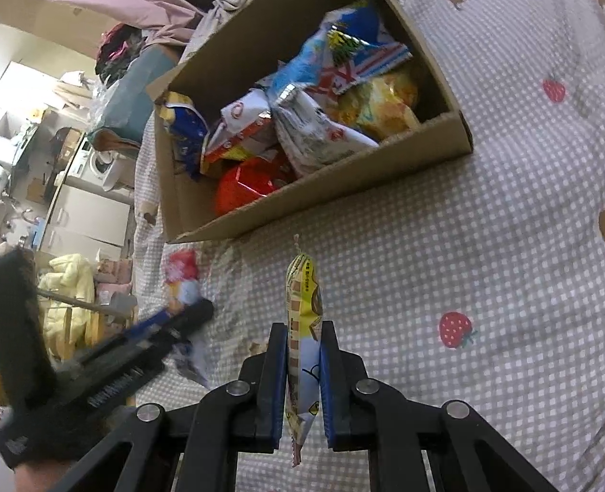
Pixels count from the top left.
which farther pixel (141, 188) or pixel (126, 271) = pixel (126, 271)
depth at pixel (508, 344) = 136 millimeters
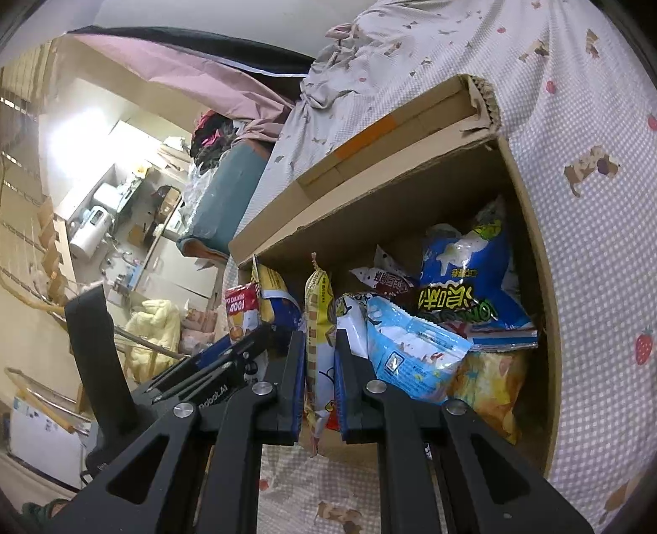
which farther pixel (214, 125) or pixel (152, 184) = pixel (152, 184)
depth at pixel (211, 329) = 2193 millimeters
